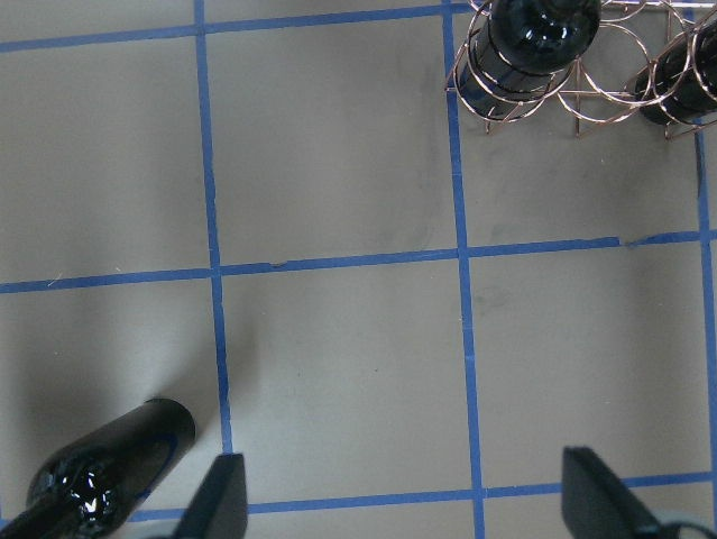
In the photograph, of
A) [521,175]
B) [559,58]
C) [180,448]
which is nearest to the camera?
[559,58]

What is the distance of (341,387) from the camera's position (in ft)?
1.69

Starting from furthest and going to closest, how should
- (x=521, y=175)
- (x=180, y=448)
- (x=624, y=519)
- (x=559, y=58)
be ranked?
(x=521, y=175), (x=180, y=448), (x=559, y=58), (x=624, y=519)

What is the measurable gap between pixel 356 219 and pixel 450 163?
0.11 m

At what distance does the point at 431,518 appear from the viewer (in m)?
0.51

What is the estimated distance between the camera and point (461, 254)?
1.666ft

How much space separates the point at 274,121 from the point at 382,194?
0.13 metres

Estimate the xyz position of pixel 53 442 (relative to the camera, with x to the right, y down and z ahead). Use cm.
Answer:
(-30.6, 17.4, 52.3)

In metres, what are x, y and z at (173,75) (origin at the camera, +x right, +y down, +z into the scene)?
(-0.182, -0.190, 0.510)

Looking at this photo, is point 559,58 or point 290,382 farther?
point 290,382

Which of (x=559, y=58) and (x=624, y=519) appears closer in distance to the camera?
(x=624, y=519)

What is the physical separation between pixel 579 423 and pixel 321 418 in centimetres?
25.5

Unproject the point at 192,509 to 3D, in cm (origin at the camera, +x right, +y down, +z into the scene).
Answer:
(-3.6, 5.3, 11.5)

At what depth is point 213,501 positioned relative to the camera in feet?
0.39

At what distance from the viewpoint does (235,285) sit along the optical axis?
20.24 inches

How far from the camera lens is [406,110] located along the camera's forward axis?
0.51 meters

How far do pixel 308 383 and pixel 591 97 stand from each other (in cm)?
39.5

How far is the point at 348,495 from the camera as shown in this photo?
51.6 centimetres

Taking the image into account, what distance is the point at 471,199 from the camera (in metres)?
0.51

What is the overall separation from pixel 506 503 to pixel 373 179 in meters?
0.35

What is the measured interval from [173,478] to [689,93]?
585 mm

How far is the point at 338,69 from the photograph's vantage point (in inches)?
19.94
